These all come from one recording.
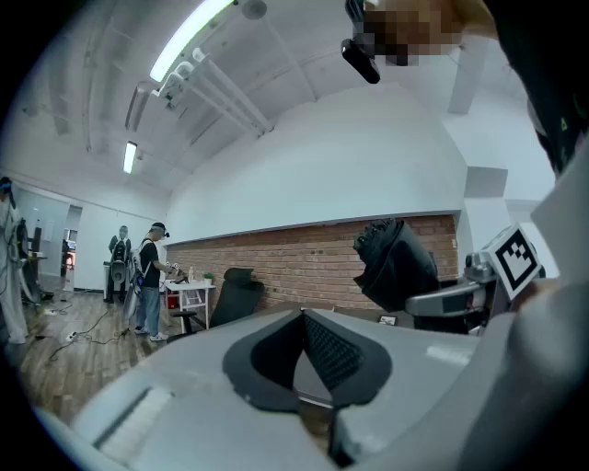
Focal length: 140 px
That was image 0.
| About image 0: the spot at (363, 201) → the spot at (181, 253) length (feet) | 11.2 |
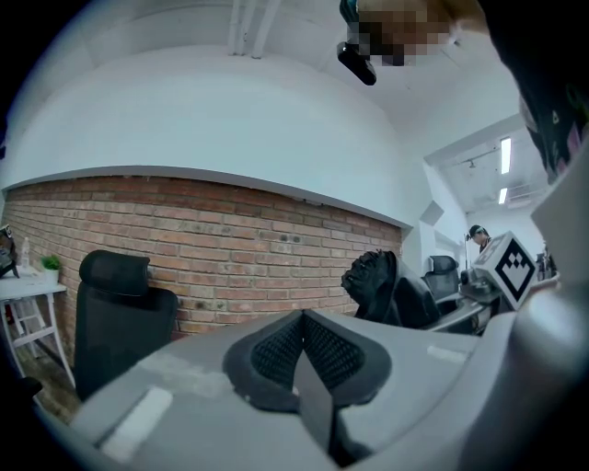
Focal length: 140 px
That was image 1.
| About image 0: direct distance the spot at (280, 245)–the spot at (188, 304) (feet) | 4.6 |
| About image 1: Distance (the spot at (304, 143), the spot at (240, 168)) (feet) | 1.2 |
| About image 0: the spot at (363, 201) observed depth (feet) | 2.9 |
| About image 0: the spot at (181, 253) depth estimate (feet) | 8.2 |
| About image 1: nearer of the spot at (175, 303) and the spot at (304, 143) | spot at (175, 303) |
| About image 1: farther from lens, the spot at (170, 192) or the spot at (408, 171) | spot at (408, 171) |
